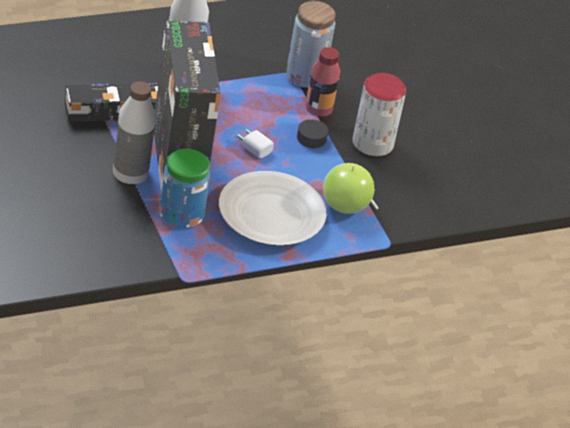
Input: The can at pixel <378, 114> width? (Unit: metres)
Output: 0.06 meters
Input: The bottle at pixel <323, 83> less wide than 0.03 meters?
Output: Nope
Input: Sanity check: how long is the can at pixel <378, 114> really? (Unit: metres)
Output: 0.13 meters
